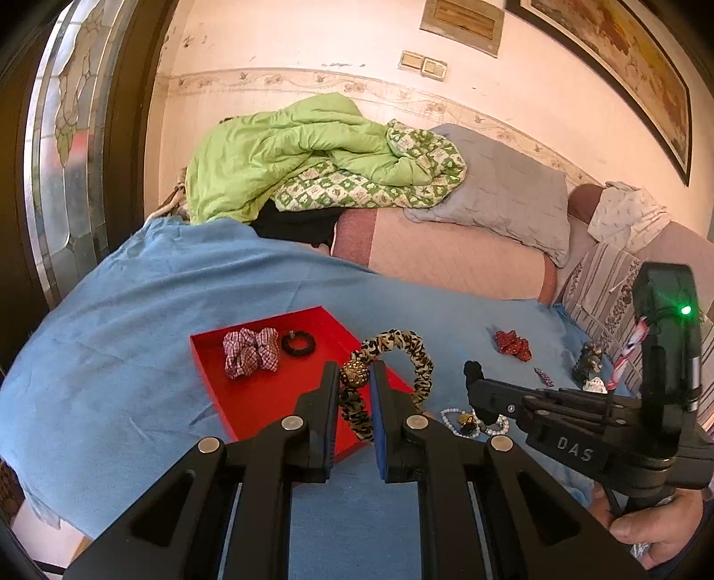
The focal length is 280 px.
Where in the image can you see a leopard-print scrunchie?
(402, 353)

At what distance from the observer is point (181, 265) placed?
49.9cm

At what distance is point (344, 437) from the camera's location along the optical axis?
0.304 m

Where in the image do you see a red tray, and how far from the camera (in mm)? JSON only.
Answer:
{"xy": [263, 402], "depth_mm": 316}

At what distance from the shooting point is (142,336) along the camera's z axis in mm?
328

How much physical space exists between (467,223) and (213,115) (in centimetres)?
101.0

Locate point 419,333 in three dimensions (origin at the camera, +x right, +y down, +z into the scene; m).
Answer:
(0.131, 0.070, 0.543)

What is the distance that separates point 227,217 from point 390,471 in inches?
29.08

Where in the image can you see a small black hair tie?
(298,344)

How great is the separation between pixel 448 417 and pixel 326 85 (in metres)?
1.034

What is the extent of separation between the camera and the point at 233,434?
0.784ft

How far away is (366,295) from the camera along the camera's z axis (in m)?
0.628

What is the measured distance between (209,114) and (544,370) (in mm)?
1364

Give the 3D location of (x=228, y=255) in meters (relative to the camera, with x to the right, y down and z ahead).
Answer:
(-0.283, -0.095, 0.565)

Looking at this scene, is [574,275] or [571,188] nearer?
[574,275]

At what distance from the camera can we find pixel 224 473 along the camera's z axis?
0.062 meters

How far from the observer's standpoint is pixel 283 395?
334 millimetres

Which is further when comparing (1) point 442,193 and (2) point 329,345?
(1) point 442,193

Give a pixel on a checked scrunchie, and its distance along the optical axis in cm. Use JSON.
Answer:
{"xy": [250, 353], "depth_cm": 34.6}

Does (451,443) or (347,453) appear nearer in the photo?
(451,443)

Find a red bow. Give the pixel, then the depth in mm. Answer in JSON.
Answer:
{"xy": [513, 346], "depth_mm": 521}

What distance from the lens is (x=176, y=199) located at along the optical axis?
664mm

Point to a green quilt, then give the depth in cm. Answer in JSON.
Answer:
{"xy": [313, 152], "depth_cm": 72.3}
